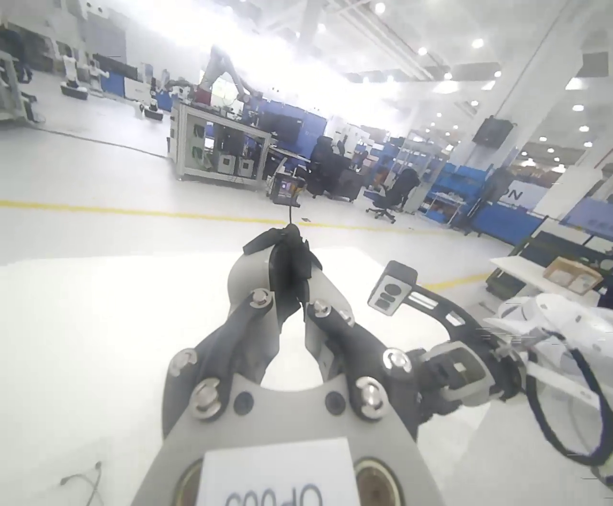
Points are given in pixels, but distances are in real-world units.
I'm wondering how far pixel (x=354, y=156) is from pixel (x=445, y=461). 4.87 m or so.
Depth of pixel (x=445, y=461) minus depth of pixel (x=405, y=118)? Close to -5.98 m.
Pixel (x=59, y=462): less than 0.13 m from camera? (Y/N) N
